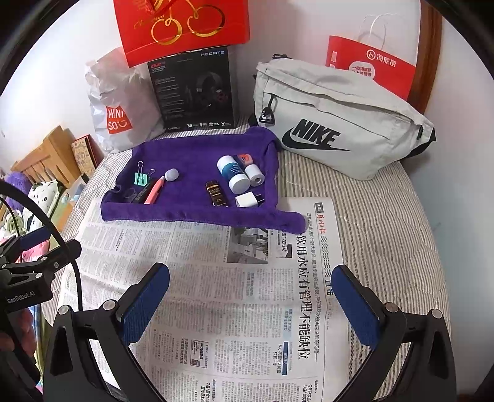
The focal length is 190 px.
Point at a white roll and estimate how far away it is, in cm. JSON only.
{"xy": [253, 174], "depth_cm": 33.0}
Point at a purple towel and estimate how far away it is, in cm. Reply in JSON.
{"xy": [191, 148], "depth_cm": 41.8}
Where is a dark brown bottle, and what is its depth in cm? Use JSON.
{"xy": [216, 192], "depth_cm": 33.3}
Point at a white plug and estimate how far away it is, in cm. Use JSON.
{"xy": [247, 199], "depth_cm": 30.1}
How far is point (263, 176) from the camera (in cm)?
33.7
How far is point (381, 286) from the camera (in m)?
0.227
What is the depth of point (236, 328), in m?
0.210
